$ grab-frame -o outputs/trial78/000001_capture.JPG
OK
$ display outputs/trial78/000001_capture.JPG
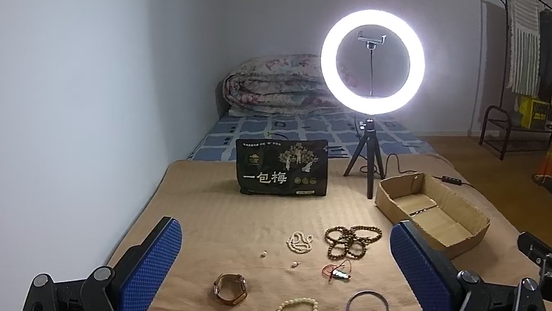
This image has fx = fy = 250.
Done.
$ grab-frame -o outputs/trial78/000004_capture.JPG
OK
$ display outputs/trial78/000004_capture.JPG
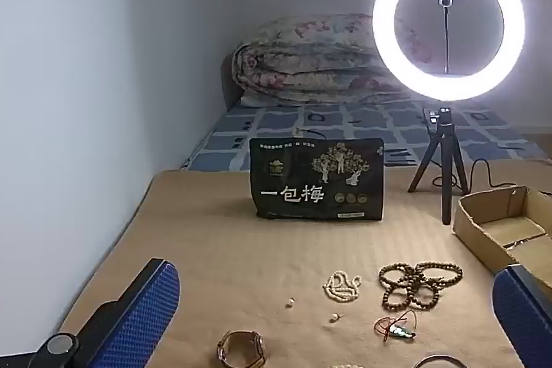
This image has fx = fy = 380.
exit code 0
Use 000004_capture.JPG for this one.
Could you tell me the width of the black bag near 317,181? 14.5 centimeters
